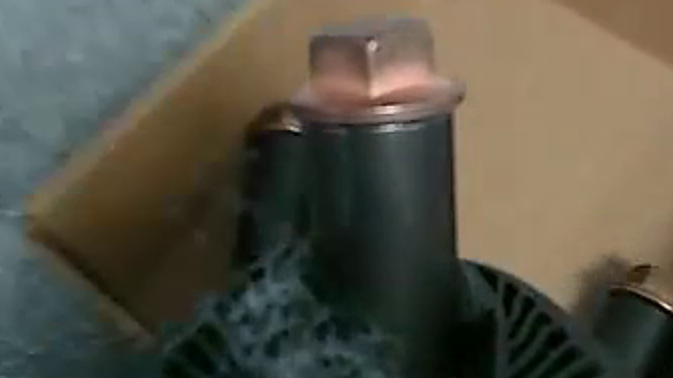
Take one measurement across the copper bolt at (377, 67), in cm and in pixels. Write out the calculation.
Actual size ≈ 1.2 cm
Opposite edges: (375, 21), (380, 121)
Size in pixels = √((380 - 375)² + (121 - 21)²) = 100 px
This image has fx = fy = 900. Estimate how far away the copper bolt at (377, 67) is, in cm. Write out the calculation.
Depth = focal length · actual size / size in pixels = 900 · 1.2 / 100 = 10.8 cm
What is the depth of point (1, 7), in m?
0.290
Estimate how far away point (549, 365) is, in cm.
10.1
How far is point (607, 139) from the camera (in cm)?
24.8
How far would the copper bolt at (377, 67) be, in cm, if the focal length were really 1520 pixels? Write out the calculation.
Depth = focal length · actual size / size in pixels = 1520 · 1.2 / 100 = 18.2 cm
